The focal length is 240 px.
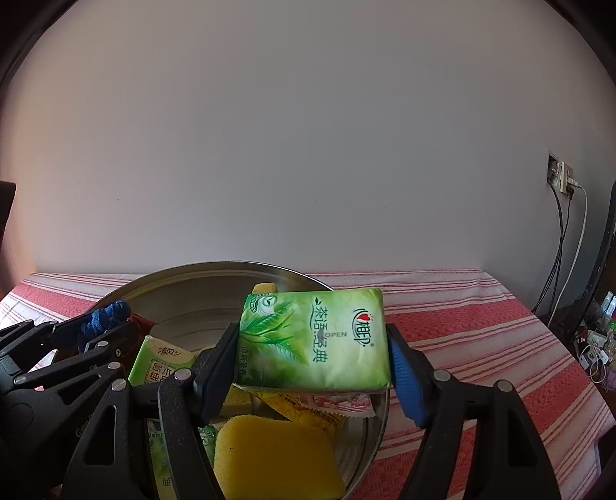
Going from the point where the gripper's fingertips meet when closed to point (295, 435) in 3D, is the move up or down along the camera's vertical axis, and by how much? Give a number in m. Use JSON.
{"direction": "down", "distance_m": 0.056}

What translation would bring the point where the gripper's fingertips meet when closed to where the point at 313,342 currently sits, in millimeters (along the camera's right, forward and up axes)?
(2, -29, 3)

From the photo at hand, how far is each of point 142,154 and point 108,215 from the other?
0.138 meters

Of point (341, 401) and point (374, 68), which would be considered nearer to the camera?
point (341, 401)

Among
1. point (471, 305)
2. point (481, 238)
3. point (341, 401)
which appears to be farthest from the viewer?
point (481, 238)

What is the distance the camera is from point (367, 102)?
0.259m

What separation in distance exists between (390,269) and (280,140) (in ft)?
0.889

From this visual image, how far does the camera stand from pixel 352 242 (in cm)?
36.2

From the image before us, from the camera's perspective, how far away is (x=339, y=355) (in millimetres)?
95

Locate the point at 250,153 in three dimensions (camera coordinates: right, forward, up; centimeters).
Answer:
(-7.6, 28.8, 15.1)

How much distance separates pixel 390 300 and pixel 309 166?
0.709 feet

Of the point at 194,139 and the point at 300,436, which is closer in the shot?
the point at 300,436

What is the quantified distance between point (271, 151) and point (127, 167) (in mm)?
242

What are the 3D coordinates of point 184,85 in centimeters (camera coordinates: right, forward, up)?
(-17.2, 22.6, 25.3)

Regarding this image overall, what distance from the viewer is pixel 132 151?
264 millimetres

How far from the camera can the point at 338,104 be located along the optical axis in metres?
0.259

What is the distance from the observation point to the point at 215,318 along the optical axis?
0.261 meters

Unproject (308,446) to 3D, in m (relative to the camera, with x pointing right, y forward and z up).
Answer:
(0.001, 0.101, -0.099)

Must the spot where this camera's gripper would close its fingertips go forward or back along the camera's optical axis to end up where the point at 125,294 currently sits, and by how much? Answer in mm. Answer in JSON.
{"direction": "forward", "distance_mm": 54}

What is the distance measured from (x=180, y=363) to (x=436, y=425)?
0.165 metres

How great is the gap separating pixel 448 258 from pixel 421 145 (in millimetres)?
216

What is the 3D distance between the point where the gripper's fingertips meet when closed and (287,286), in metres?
0.119

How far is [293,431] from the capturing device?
0.106 m

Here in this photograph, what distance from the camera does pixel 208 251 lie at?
35.6 centimetres

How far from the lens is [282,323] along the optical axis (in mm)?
106

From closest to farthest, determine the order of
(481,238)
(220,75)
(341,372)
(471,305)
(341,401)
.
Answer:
(341,372) → (341,401) → (220,75) → (471,305) → (481,238)

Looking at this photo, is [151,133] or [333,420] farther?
[151,133]
